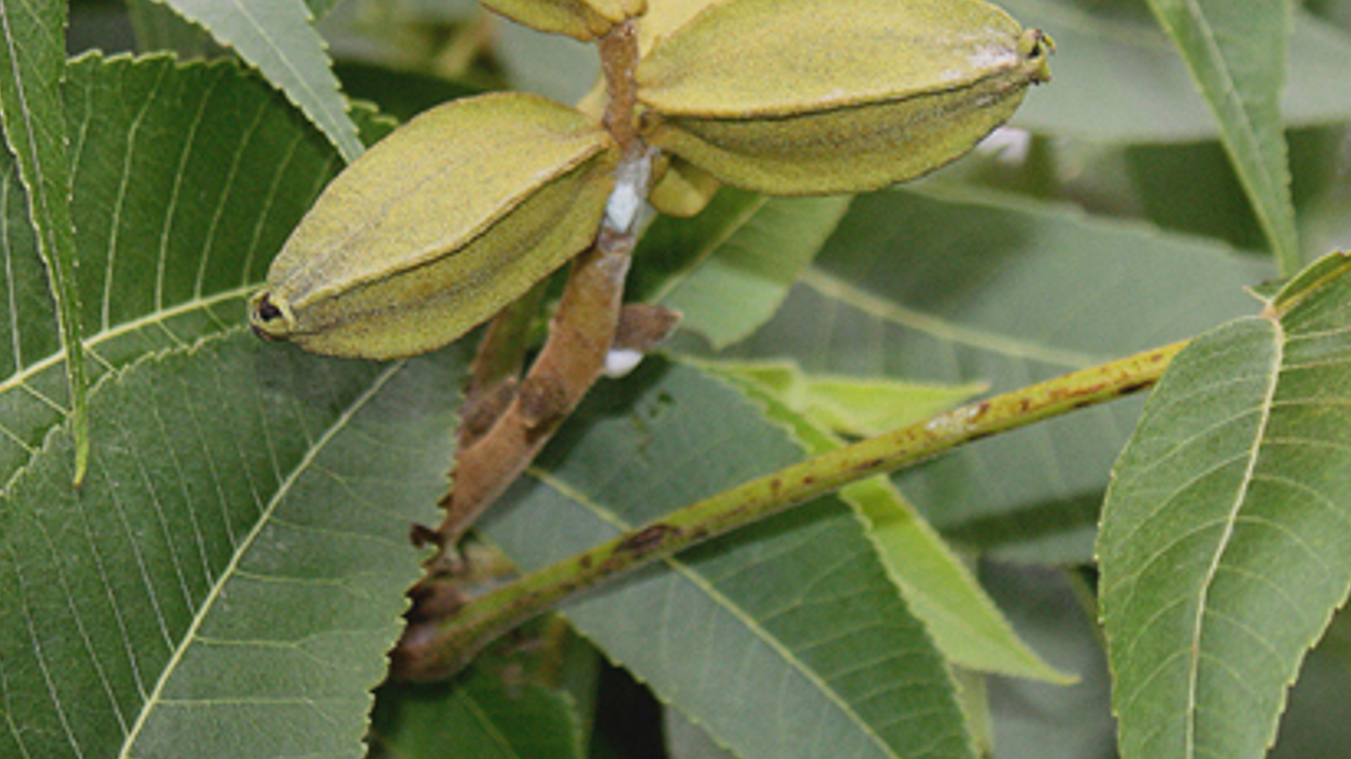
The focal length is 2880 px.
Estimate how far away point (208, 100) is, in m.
0.29
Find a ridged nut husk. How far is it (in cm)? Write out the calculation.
Location: (836, 83)
Opposite edges: (642, 106), (1046, 57)
Size in pixels = √((1046 - 642)² + (106 - 57)²) = 407 px
Real size ≈ 3.6 cm
Depth = focal length × real size / size in pixels = 2880 × 3.6 / 407 = 25.5 cm
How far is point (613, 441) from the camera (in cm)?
31.3
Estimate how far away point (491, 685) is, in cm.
32.3
